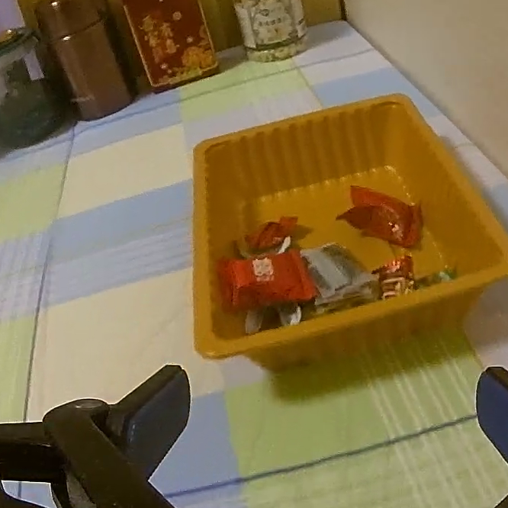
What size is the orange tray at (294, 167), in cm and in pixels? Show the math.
True span: about 21.5 cm
Edge pixels: (194, 266), (481, 194)
Span in pixels = sqrt((481 - 194)^2 + (266 - 194)^2) = 296 px
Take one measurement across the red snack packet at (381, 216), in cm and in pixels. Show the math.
True span: about 6.1 cm
Edge pixels: (352, 206), (420, 229)
Span in pixels = sqrt((420 - 352)^2 + (229 - 206)^2) = 72 px
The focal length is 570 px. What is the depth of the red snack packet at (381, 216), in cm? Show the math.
Depth = focal length * true span / span in pixels = 570 * 6.1 / 72 = 48.3 cm
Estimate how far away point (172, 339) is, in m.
0.44
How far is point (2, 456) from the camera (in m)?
0.08
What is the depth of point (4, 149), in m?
0.78
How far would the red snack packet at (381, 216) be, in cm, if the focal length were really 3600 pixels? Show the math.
Depth = focal length * true span / span in pixels = 3600 * 6.1 / 72 = 305.0 cm
